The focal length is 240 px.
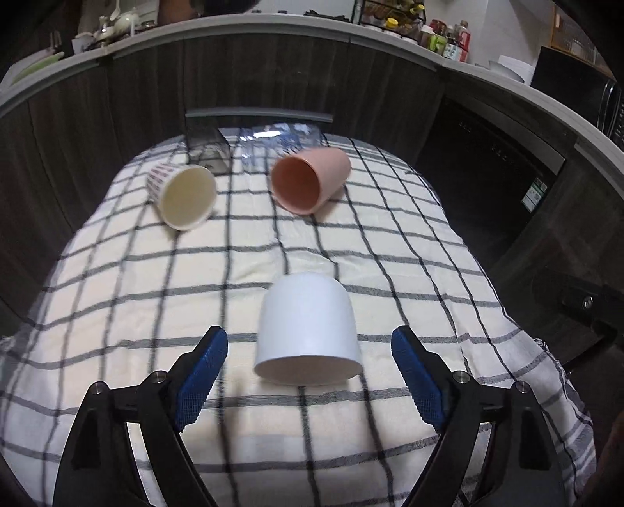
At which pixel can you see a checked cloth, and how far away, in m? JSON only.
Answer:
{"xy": [117, 312], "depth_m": 0.169}

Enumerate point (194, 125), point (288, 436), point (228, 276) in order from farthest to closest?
1. point (194, 125)
2. point (228, 276)
3. point (288, 436)

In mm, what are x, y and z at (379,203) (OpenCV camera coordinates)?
(104, -91, 338)

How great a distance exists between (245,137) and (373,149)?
29.8 cm

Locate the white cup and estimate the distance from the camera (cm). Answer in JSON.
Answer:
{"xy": [308, 320], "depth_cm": 12.8}

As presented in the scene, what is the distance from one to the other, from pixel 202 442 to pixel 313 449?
80mm

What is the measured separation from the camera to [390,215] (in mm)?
322

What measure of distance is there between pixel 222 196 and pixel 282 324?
23.3 cm

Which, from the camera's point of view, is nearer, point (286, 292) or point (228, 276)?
point (286, 292)

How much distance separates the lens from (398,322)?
213 mm

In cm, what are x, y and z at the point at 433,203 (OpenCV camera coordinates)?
(21.7, -10.8, 37.2)

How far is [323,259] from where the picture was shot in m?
0.249

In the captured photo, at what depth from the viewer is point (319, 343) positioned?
11.9 centimetres

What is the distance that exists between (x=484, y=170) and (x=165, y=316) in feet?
2.636

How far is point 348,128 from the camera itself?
83.9 cm

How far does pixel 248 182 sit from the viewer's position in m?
0.326

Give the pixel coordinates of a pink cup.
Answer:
(310, 179)

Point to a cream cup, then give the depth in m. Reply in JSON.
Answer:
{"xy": [183, 195], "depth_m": 0.224}

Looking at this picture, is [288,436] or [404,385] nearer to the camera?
[288,436]

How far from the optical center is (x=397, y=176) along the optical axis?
41.0cm

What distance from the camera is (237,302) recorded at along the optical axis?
0.662ft
